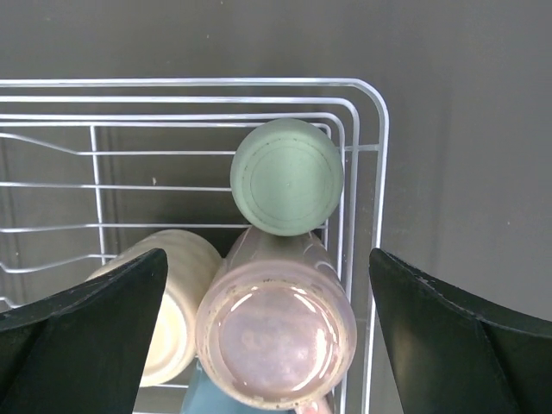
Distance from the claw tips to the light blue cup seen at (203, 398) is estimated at 11.7 cm.
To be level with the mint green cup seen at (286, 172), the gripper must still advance 3.9 cm.
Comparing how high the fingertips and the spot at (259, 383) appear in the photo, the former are higher.
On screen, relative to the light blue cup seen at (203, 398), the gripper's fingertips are higher.
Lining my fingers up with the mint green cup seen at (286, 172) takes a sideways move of 0.9 cm right.
